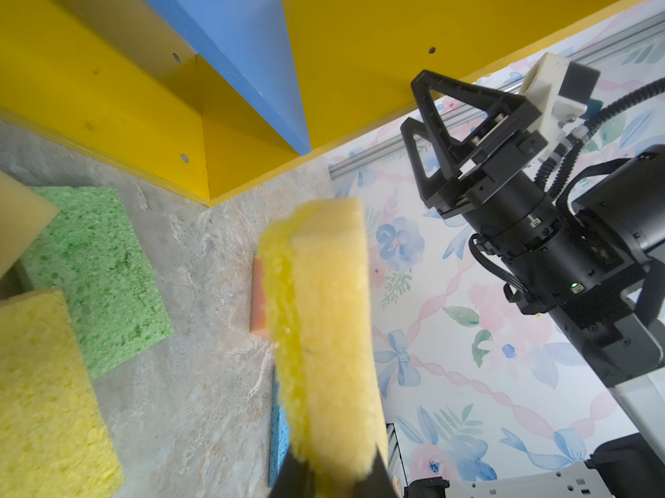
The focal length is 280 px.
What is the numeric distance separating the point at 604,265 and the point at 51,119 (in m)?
0.426

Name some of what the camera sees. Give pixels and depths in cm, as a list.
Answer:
- light green sponge (99, 276): 18.7 cm

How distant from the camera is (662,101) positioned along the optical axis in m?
0.648

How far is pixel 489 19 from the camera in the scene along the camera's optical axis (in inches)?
9.12

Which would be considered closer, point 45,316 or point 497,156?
point 45,316

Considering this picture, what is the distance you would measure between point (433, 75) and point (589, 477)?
475 millimetres

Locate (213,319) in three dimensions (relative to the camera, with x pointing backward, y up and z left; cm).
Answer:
(-28.8, -6.9, 12.4)

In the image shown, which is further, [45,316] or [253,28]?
[253,28]

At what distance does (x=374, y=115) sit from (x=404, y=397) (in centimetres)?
71.6

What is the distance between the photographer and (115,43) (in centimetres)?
26.0

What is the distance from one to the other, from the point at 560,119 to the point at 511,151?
59mm

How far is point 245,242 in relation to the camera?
375 mm

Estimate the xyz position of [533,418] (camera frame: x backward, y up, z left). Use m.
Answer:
(-0.637, -0.365, -0.464)

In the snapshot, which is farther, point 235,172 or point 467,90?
point 235,172

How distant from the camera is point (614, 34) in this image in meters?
0.696

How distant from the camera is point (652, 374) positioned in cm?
25.5

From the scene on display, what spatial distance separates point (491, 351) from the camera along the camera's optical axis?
2.271 ft

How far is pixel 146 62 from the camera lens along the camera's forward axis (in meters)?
0.287
